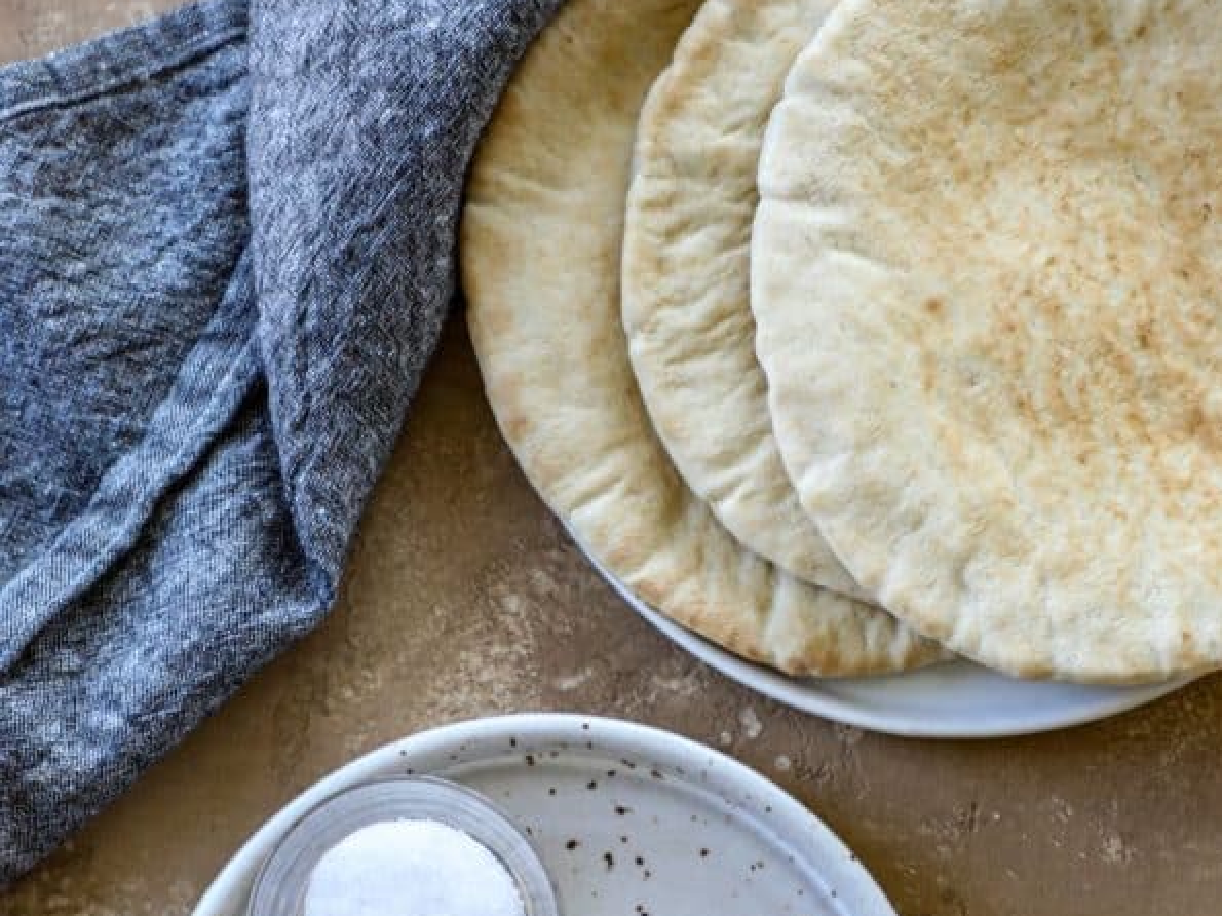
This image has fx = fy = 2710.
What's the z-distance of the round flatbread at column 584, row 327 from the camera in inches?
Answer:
23.4 inches.
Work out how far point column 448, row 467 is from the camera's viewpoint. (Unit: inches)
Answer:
24.3 inches.
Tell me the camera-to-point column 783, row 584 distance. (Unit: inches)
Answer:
23.4 inches.
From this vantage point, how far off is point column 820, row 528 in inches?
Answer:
22.3 inches.
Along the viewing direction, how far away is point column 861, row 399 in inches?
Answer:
22.2 inches.
